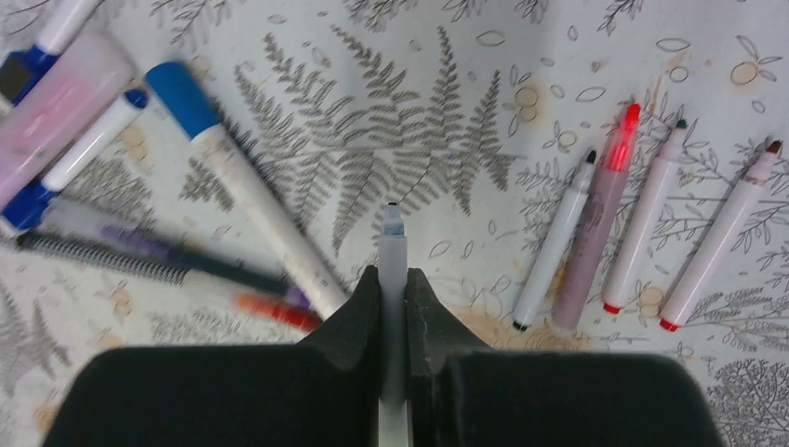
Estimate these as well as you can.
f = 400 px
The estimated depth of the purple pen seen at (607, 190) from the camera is 161 millimetres.
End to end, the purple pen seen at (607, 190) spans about 102 millimetres.
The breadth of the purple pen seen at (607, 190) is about 12 millimetres.
